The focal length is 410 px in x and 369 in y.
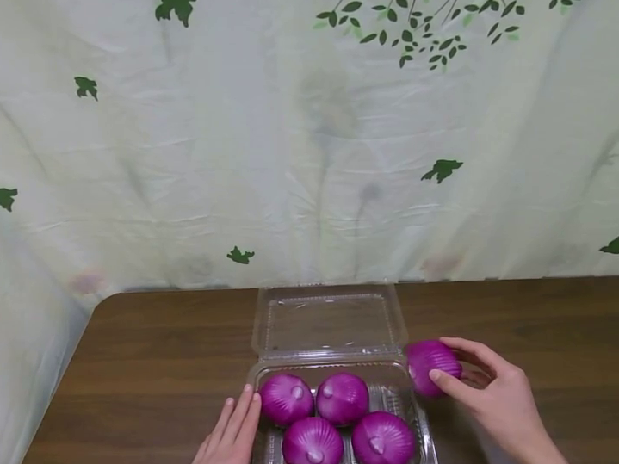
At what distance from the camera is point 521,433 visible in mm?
386

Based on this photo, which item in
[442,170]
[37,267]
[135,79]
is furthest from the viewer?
[37,267]

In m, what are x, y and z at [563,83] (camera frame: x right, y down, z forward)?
(0.276, -0.178, 0.463)

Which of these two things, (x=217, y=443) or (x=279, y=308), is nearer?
(x=217, y=443)

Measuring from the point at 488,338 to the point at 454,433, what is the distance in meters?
0.190

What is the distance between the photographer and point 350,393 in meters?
0.511

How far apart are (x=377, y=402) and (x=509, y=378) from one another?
0.204m

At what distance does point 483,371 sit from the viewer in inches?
19.61

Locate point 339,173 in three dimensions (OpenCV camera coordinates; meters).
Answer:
(0.039, -0.085, 0.553)

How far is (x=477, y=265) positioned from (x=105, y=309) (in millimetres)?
654

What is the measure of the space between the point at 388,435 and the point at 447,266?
335mm

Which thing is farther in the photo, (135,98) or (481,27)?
(135,98)

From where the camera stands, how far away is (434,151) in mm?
540

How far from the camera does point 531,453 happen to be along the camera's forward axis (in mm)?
377

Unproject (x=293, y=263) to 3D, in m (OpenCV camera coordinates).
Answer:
(-0.027, 0.060, 0.704)

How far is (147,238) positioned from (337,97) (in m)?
0.387

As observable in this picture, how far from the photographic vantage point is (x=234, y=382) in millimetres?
593

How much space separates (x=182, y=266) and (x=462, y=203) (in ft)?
1.531

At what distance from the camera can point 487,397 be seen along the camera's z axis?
413 millimetres

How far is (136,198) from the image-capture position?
23.18 inches

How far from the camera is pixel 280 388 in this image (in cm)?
52.4

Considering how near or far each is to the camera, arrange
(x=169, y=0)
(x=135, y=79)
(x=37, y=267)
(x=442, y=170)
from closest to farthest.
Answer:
(x=169, y=0), (x=135, y=79), (x=442, y=170), (x=37, y=267)

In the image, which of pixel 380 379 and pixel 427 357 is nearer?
pixel 427 357
